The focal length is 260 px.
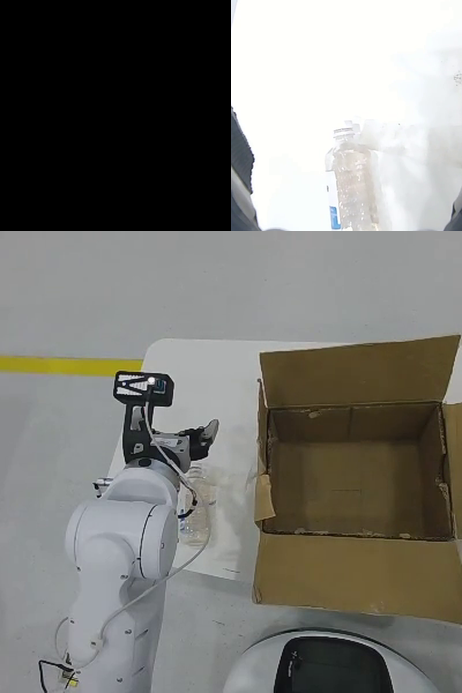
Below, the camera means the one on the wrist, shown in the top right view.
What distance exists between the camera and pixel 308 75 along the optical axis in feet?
1.410

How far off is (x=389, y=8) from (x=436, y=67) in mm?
126

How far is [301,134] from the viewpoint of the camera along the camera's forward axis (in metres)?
0.421

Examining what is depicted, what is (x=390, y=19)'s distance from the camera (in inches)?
16.24

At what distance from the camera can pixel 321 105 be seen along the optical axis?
420mm

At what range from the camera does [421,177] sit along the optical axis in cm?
38.2

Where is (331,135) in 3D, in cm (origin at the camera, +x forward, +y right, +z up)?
(41.3, -2.3, -3.0)

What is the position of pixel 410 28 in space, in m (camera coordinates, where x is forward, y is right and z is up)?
(0.405, 0.104, 0.141)

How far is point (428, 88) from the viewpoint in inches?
15.39

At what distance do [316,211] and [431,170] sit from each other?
180 millimetres

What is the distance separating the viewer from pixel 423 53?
1.303ft

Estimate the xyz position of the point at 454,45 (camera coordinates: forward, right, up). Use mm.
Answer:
(389, 169, 109)

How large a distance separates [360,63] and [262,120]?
18.7 cm

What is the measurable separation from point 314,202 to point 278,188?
62 mm

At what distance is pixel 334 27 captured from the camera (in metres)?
0.430

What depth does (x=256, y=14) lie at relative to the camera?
0.462 m

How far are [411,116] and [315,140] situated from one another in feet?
0.498

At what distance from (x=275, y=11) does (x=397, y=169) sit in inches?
13.49
